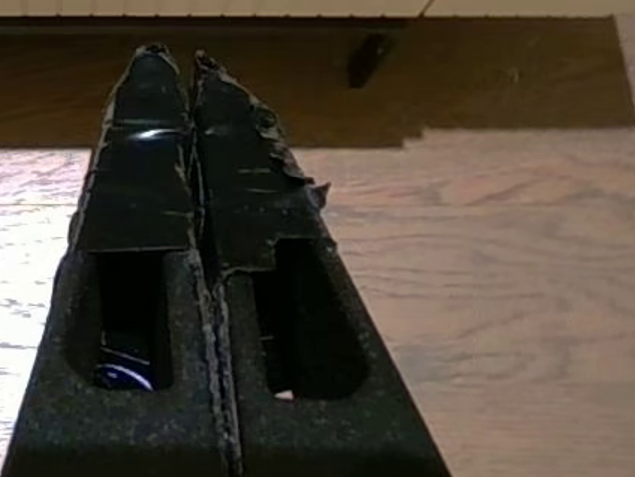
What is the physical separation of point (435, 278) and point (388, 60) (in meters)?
0.172

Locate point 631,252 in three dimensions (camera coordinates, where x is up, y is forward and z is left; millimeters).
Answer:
(-7, 764, -217)

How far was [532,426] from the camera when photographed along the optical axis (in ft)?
2.322

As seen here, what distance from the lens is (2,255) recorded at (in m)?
0.656

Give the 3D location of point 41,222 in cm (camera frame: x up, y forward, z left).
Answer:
(1.1, 67.0, 19.6)

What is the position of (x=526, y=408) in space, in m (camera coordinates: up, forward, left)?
(-0.111, 0.710, -0.133)

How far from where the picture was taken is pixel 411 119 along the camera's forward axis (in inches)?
29.78

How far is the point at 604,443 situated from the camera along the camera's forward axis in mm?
716

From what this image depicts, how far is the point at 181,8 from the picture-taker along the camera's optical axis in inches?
23.44

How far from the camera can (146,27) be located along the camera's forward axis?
27.90 inches

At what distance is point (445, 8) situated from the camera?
2.102 feet

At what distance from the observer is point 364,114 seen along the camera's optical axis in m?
0.749

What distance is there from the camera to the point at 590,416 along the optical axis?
720mm
